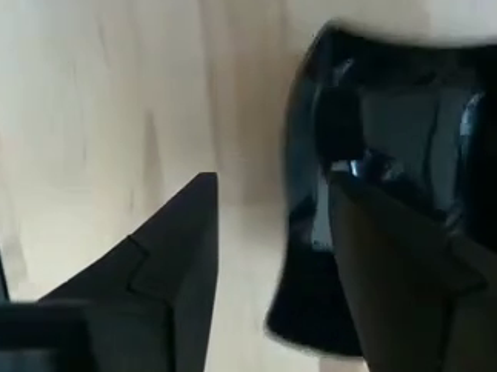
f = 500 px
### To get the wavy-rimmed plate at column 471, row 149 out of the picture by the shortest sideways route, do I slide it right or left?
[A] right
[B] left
[A]

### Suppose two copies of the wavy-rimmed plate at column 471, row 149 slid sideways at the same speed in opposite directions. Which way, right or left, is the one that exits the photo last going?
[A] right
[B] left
[B]

